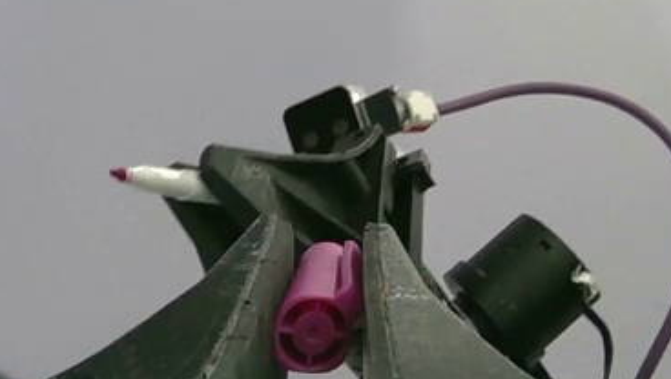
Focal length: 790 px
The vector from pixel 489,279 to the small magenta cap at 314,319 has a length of twenty-seven centimetres.
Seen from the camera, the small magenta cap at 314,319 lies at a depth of twelve centimetres.
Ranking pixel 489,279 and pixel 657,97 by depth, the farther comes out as pixel 657,97.
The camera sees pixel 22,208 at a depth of eighty-nine centimetres.
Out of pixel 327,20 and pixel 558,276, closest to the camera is pixel 558,276.
